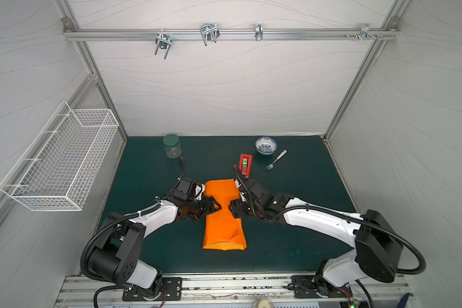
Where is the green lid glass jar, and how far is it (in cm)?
(171, 143), 107.4 cm
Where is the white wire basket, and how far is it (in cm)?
(59, 170), 70.0 cm
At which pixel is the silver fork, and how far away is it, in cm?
(270, 166), 111.5 cm
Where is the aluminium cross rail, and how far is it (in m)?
(353, 33), 0.819 m
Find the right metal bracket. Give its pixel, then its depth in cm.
(366, 31), 78.6 cm
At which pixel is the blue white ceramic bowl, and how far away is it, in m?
(266, 145), 1.182 m
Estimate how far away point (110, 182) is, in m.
1.10
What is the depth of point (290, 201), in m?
0.60
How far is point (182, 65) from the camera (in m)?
0.94
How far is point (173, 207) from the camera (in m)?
0.64
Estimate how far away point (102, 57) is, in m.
0.93
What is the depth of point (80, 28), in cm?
83.2
